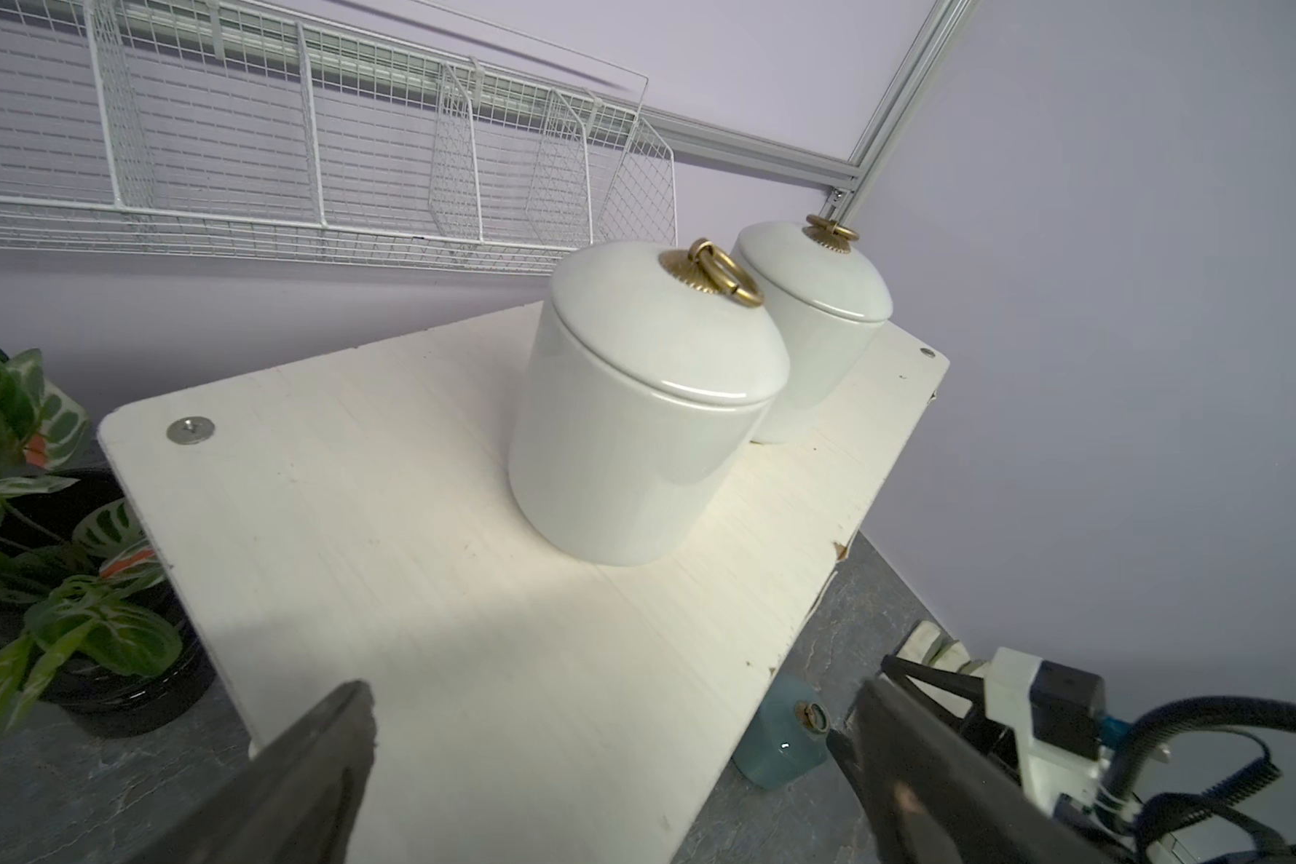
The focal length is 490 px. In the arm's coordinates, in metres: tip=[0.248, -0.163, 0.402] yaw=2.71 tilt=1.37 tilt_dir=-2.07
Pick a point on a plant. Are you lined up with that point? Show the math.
Plant: at (84, 589)
Going straight down, the gripper lands at: (551, 787)
Error right in the picture ≈ -0.192 m
Error up in the picture ≈ 0.085 m
Picture right, in the arm's axes = (cos(yaw), sin(yaw)) = (cos(2.71), sin(2.71)) = (-0.908, 0.418)
Picture up, in the arm's axes = (-sin(yaw), cos(yaw)) = (-0.418, -0.908)
Move = error right × picture right + error up × picture up = -0.192 × (-0.908, 0.418) + 0.085 × (-0.418, -0.908) = (0.139, -0.157) m
Target = tip + move = (0.248, -0.163) + (0.139, -0.157) = (0.387, -0.320) m
Distance to move = √(0.139² + (-0.157)²) = 0.210 m
Lined up (within 0.02 m)? 0.210 ≥ 0.02, so no
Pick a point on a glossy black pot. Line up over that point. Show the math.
Glossy black pot: at (113, 704)
Going straight down, the gripper lands at: (551, 787)
Error right in the picture ≈ -0.242 m
Error up in the picture ≈ 0.107 m
Picture right, in the arm's axes = (cos(yaw), sin(yaw)) = (cos(2.71), sin(2.71)) = (-0.908, 0.418)
Picture up, in the arm's axes = (-sin(yaw), cos(yaw)) = (-0.418, -0.908)
Move = error right × picture right + error up × picture up = -0.242 × (-0.908, 0.418) + 0.107 × (-0.418, -0.908) = (0.175, -0.198) m
Target = tip + move = (0.248, -0.163) + (0.175, -0.198) = (0.423, -0.361) m
Distance to move = √(0.175² + (-0.198)²) = 0.264 m
Lined up before the move (within 0.02 m)? 0.264 ≥ 0.02, so no
